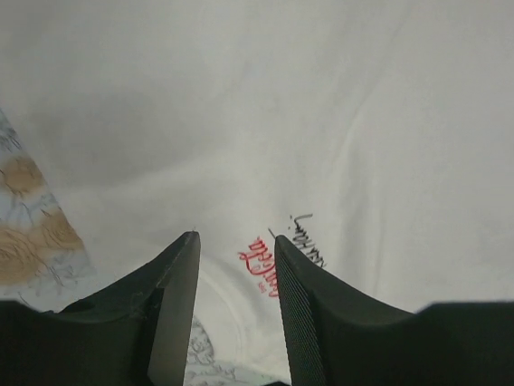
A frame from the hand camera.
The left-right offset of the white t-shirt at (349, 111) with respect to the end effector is 2.5 inches right.
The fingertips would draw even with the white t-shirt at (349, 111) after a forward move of 3.1 inches.
